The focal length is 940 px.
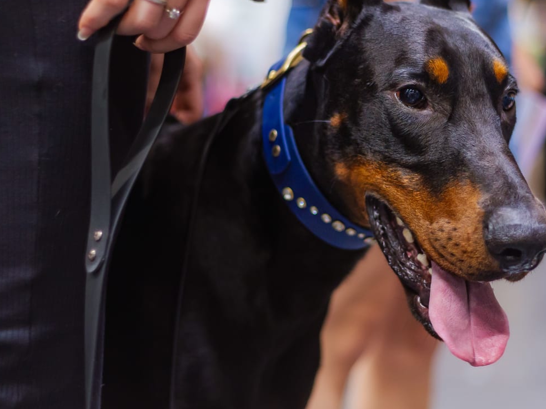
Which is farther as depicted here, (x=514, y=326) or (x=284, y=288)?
(x=514, y=326)

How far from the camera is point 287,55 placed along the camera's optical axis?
146cm

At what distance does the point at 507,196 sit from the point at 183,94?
602mm

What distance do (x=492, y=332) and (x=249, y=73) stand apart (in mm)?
7842

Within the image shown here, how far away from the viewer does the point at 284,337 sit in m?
1.23

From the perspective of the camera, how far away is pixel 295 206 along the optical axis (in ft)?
3.93

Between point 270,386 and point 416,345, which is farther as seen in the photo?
point 416,345

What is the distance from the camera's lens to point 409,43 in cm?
113

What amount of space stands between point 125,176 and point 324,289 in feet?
1.45

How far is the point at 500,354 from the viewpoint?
3.41 feet

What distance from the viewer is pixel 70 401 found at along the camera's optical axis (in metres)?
0.85

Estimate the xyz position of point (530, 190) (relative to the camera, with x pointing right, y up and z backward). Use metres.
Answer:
(0.29, 0.02, -1.06)

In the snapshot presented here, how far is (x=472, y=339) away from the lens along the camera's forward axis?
41.1 inches

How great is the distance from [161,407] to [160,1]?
555mm

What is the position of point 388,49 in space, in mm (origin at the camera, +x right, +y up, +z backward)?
(141, 190, -1137)

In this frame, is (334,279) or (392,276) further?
(392,276)

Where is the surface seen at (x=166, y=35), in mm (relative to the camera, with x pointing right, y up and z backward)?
(-95, 151, -842)

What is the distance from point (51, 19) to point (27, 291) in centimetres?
23

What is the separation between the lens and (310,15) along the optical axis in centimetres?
157

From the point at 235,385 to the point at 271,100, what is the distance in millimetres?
365

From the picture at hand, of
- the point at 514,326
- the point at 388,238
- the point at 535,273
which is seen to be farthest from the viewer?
the point at 535,273

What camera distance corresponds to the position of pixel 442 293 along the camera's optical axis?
1.05 m

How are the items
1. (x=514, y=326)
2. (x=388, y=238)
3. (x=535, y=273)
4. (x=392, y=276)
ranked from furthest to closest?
(x=535, y=273) > (x=514, y=326) > (x=392, y=276) > (x=388, y=238)
